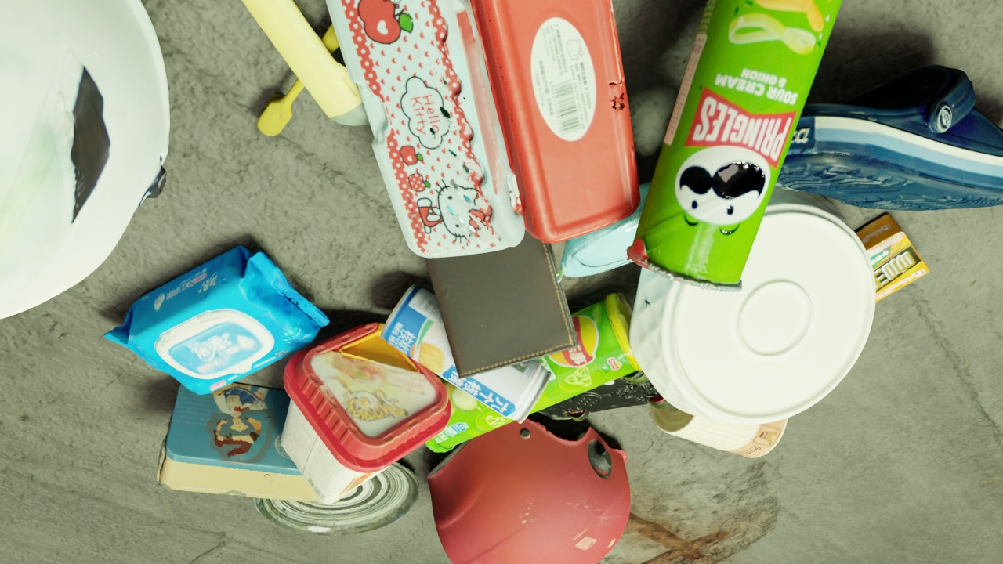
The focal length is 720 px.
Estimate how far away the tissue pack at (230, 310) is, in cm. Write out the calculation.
Edges: (104, 336), (328, 319)
True span across the view ≈ 17.8 cm
Apparent span = √((328 - 104)² + (336 - 319)²) = 225 px
Depth = focal length · true span / apparent span = 720 · 17.8 / 225 = 57.0 cm
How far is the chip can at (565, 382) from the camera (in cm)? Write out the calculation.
Edges: (426, 442), (633, 354)
True span across the view ≈ 20.2 cm
Apparent span = √((633 - 426)² + (442 - 354)²) = 225 px
Depth = focal length · true span / apparent span = 720 · 20.2 / 225 = 64.6 cm
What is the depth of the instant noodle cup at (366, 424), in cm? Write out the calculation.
Edges: (294, 463), (432, 371)
True span across the view ≈ 14.0 cm
Apparent span = √((432 - 294)² + (463 - 371)²) = 166 px
Depth = focal length · true span / apparent span = 720 · 14.0 / 166 = 60.7 cm
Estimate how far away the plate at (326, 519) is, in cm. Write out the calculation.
Edges: (268, 520), (418, 481)
True span across the view ≈ 17.1 cm
Apparent span = √((418 - 268)² + (520 - 481)²) = 155 px
Depth = focal length · true span / apparent span = 720 · 17.1 / 155 = 79.4 cm
